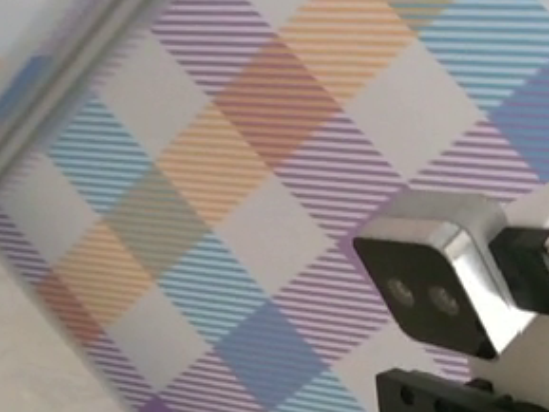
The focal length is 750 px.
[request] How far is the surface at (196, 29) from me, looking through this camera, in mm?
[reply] 695 mm.
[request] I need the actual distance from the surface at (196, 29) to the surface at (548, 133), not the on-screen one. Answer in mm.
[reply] 323 mm.
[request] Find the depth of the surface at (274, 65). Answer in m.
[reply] 0.677 m.
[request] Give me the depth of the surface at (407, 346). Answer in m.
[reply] 0.686 m.
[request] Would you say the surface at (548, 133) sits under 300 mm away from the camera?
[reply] No.
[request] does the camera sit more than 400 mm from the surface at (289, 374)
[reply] Yes.
